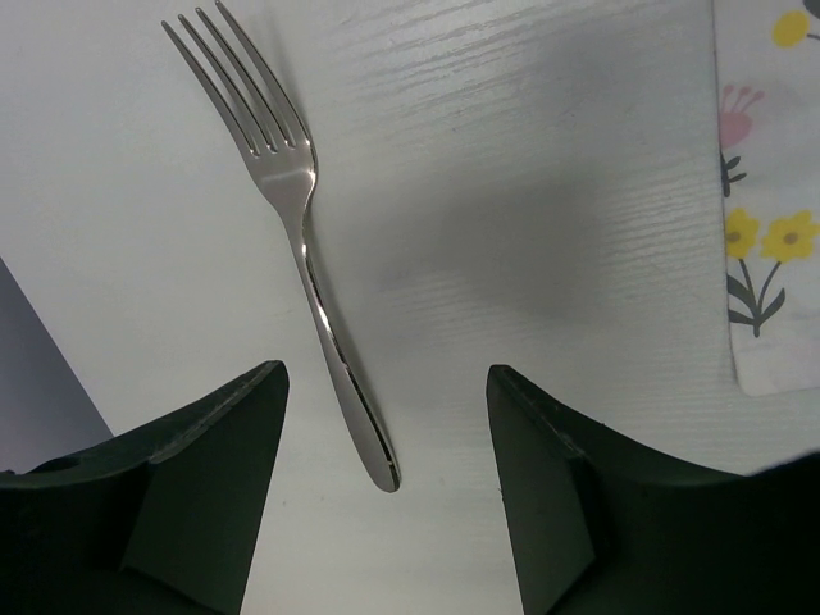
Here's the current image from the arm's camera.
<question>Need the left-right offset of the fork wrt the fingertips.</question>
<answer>Left by 39 mm</answer>
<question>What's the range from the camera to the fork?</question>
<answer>164 mm</answer>
